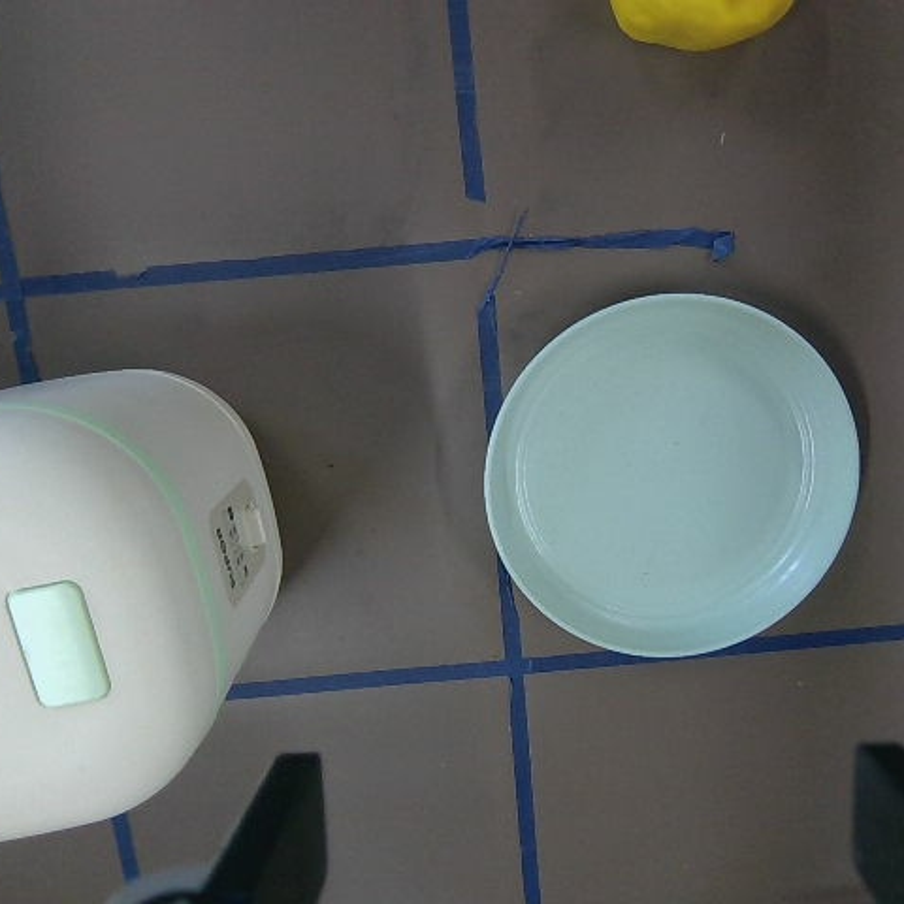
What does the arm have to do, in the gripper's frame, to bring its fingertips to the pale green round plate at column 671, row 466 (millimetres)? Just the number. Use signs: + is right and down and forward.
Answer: 71, -21, 321
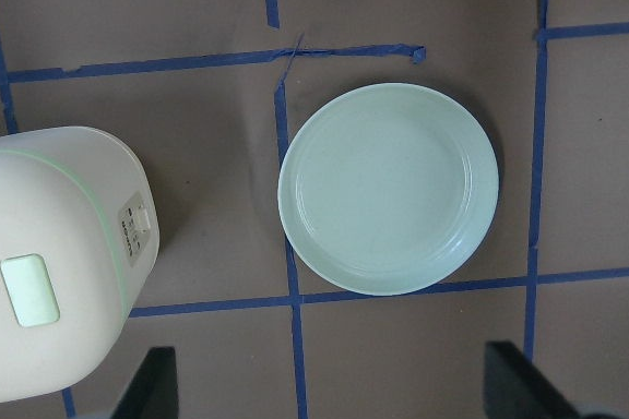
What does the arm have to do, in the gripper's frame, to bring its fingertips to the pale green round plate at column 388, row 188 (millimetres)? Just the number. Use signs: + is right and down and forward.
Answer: 79, -14, 316
